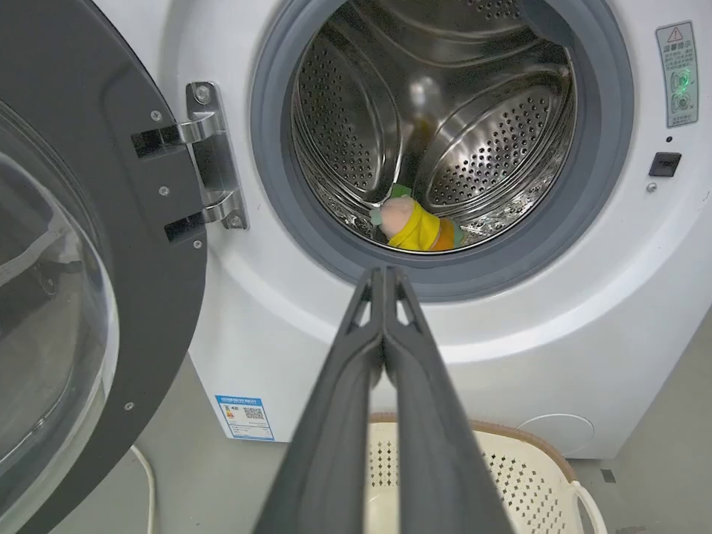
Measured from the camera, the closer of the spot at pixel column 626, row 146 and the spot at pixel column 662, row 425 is the spot at pixel column 626, row 146.
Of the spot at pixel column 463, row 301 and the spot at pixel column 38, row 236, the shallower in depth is the spot at pixel column 38, row 236.
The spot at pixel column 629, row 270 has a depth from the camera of 14 in.
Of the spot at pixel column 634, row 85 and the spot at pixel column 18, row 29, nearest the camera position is the spot at pixel column 18, row 29.
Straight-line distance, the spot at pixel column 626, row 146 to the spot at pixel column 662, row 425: 22 in.
